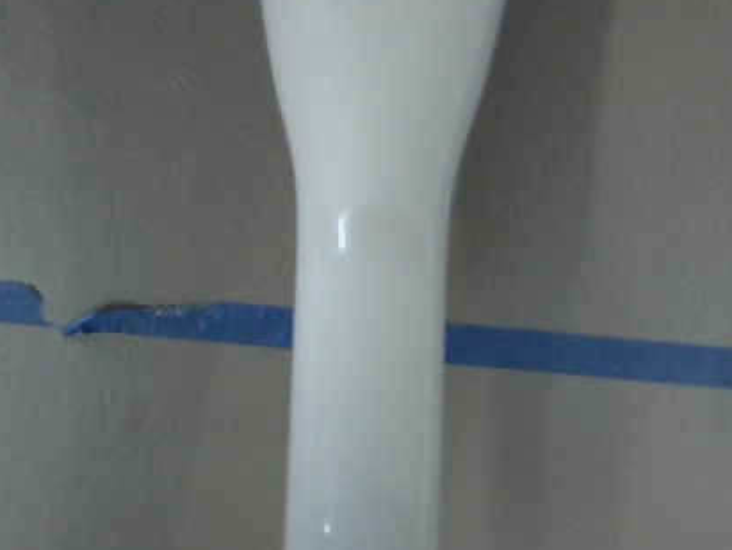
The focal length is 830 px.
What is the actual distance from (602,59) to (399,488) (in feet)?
0.33

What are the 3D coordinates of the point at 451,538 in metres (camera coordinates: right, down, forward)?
(0.021, 0.064, 0.200)

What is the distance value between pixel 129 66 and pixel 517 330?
0.10 m

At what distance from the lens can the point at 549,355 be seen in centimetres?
18.9

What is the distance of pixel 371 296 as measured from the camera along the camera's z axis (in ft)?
0.42

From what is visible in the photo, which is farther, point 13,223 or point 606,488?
point 606,488

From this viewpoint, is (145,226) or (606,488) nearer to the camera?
(145,226)

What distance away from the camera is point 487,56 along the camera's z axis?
12.6 centimetres

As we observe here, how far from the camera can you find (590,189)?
0.18 meters

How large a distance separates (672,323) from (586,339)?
0.02 metres

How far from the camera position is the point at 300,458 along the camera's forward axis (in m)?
0.13

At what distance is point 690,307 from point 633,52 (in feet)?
0.19

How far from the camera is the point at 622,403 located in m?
0.19

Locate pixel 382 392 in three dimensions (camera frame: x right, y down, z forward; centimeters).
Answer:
(0.2, 1.8, 12.7)

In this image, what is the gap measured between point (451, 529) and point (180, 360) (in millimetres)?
77

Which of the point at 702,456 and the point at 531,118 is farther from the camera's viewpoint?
the point at 702,456

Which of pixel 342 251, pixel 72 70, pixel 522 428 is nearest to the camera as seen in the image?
pixel 342 251

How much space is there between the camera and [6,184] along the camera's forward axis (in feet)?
0.57

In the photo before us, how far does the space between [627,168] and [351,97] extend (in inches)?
3.20

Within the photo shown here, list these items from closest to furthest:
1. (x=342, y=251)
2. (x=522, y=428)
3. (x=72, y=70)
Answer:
(x=342, y=251) < (x=72, y=70) < (x=522, y=428)

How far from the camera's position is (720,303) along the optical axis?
190mm

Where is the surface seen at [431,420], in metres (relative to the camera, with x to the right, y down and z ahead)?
(0.010, 0.023, 0.130)

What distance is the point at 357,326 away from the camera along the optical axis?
127mm
